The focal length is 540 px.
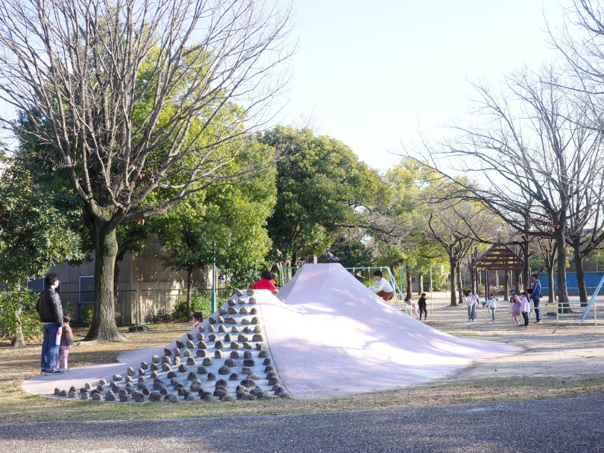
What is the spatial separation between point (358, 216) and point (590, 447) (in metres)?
26.3

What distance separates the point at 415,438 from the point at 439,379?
420 cm

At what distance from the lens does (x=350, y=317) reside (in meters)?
11.7

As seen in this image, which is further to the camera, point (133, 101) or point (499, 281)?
point (499, 281)

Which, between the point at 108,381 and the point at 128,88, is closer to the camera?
the point at 108,381

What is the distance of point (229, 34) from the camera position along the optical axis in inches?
617

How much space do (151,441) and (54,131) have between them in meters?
13.2

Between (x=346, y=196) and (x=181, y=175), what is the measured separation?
12.6 meters

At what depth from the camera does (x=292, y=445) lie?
4.86m

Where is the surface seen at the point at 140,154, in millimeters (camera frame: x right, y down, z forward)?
(-4756, -2137, 15900)

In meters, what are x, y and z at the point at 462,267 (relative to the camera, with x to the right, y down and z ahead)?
(18.52, 4.76, 61.89)

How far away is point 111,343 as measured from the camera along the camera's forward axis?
1552cm

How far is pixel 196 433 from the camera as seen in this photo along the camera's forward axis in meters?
5.34

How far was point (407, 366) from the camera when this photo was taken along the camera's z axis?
395 inches

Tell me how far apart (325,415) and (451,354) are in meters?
6.37

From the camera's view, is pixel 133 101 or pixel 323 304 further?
pixel 133 101

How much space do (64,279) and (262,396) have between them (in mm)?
19216

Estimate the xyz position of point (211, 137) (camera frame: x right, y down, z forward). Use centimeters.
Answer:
(-315, -308, 1868)

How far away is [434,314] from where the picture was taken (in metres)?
28.5

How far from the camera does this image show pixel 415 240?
118ft

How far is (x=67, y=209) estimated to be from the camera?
16471 millimetres

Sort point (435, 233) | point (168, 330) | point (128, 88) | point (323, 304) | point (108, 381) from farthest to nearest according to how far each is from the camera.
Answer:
point (435, 233)
point (168, 330)
point (128, 88)
point (323, 304)
point (108, 381)

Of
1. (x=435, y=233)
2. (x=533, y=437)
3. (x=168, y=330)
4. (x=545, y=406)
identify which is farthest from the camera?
(x=435, y=233)
